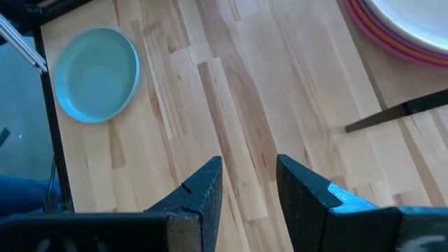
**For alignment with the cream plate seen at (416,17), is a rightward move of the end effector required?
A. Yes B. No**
A

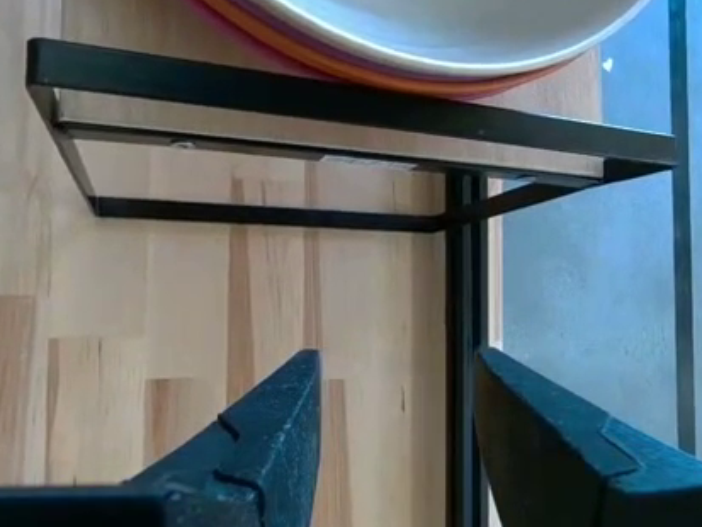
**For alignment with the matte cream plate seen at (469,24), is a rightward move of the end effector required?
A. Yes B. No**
A

